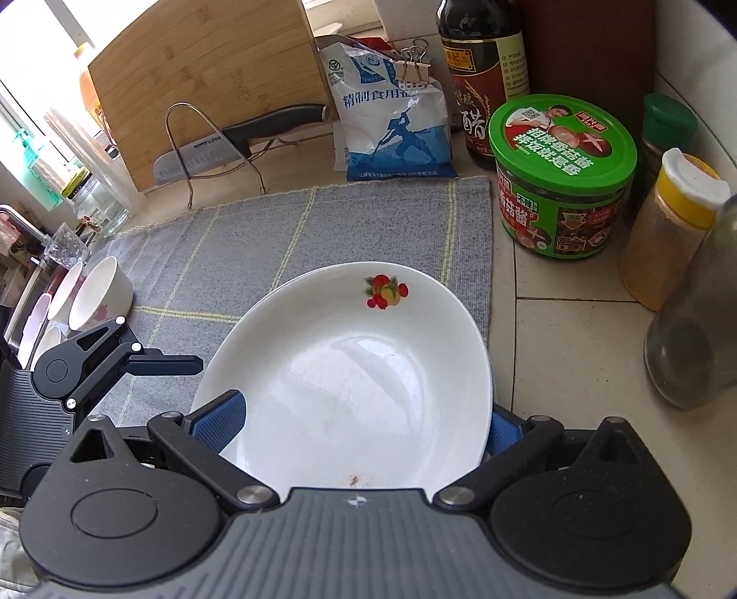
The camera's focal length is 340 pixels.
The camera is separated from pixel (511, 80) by 0.19 meters.
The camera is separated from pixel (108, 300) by 0.32 meters.
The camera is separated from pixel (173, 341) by 0.30 meters.
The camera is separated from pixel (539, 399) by 0.17 meters.
